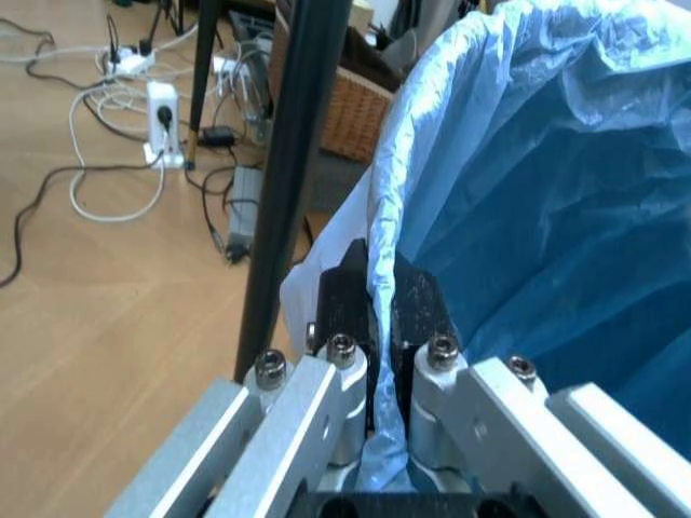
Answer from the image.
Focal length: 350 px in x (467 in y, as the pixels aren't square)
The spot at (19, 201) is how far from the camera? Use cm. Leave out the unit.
75.2

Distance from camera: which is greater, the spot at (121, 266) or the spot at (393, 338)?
spot at (121, 266)

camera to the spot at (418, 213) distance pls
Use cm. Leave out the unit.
16.3

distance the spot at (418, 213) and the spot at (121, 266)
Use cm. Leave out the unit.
75.4

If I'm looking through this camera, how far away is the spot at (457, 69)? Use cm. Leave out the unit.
12.0

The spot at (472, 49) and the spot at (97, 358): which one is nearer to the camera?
spot at (472, 49)

